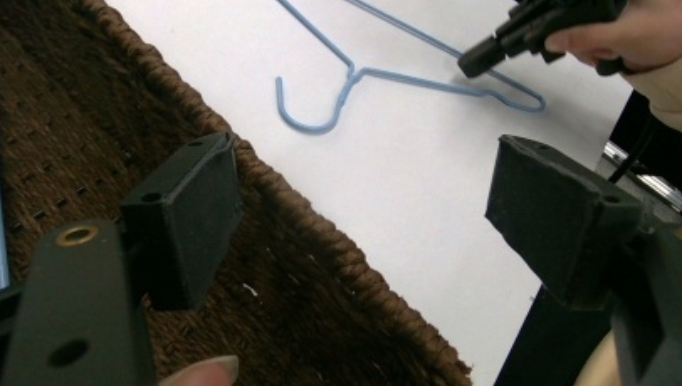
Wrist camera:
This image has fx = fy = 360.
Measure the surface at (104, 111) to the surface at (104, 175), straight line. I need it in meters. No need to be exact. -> 0.04 m
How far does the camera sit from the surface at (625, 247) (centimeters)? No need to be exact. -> 7 cm
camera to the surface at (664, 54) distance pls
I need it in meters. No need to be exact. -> 0.30 m
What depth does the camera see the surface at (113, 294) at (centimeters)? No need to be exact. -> 6 cm
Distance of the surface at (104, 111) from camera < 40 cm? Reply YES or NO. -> YES
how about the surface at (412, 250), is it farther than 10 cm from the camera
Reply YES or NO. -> YES
